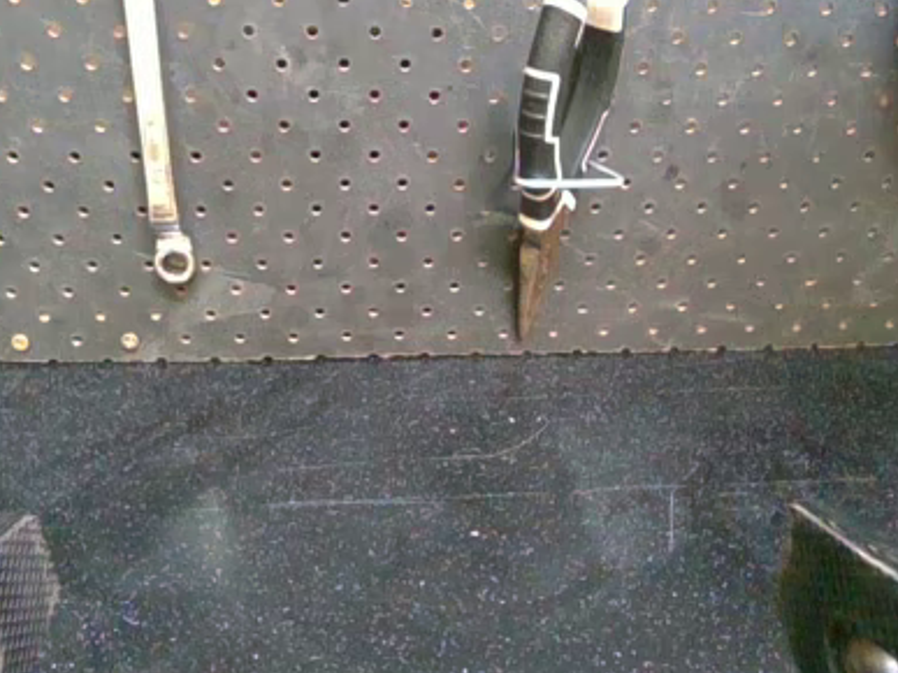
### In end-effector terms, how much left/right and up/down until the tool tip points at the wrench at column 145, row 70 in cm? Return JSON. Use signs: + is right and up.
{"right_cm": -11.9, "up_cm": 1.3}

### Forward distance along the tool axis, fingertips to the wrench at column 145, row 70 in cm? Return JSON.
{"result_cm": 23.7}

